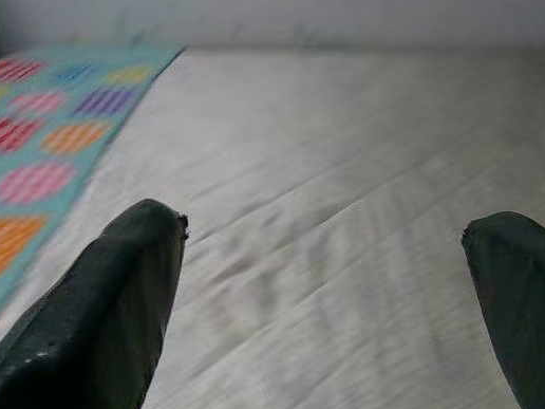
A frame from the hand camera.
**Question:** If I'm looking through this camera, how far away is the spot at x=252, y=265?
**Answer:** 0.610 metres

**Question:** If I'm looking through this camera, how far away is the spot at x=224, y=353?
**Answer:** 0.498 metres

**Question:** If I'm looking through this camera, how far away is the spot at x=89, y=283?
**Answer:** 0.066 metres

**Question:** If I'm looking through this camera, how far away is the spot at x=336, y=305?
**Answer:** 0.544 metres

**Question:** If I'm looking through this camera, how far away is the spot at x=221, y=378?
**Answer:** 0.473 metres

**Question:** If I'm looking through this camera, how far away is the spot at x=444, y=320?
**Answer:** 0.520 metres

